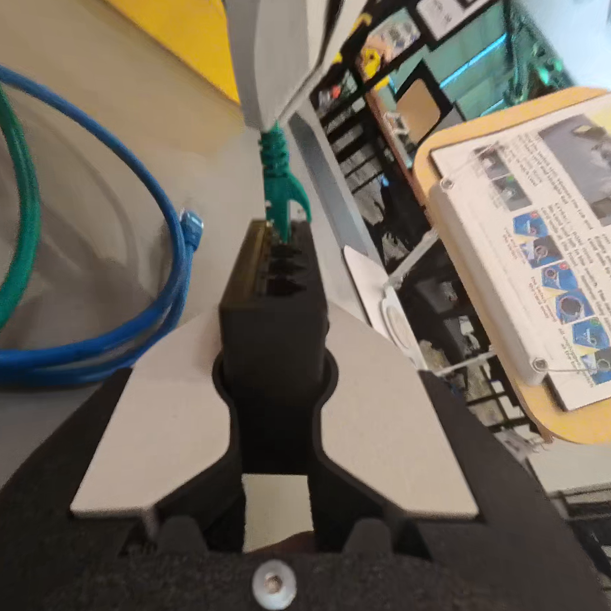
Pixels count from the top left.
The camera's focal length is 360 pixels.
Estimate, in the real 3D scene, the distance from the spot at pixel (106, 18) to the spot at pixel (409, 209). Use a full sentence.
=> The direct distance between the spot at pixel (106, 18) and the spot at pixel (409, 209) works out to 235.1 cm.
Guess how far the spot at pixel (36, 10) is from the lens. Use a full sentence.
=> The distance from the camera to the spot at pixel (36, 10) comes out to 20.1 cm.
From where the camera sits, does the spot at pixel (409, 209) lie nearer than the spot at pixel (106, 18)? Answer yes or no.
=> no
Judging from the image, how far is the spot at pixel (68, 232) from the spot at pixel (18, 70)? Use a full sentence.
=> The spot at pixel (18, 70) lies at a distance from the spot at pixel (68, 232) of about 8.8 cm.
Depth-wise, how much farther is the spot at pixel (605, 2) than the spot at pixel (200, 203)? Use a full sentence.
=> The range offset of the spot at pixel (605, 2) beyond the spot at pixel (200, 203) is 429.6 cm.
